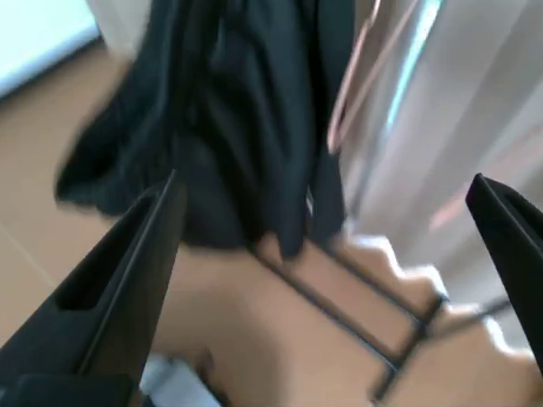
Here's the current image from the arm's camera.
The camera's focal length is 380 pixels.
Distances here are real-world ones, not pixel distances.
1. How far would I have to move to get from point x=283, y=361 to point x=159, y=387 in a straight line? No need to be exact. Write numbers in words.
Thirty-nine centimetres.
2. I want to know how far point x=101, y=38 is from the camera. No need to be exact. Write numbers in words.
One hundred seventy-nine centimetres.
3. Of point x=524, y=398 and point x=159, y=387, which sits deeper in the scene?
Point x=524, y=398.
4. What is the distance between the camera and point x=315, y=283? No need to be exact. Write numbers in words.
One hundred twenty-seven centimetres.
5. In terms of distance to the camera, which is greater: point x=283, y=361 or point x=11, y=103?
Point x=11, y=103.
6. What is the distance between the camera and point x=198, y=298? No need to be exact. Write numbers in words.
One hundred twenty-six centimetres.
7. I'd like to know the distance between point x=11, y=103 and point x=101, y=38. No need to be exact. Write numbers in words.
Forty-seven centimetres.
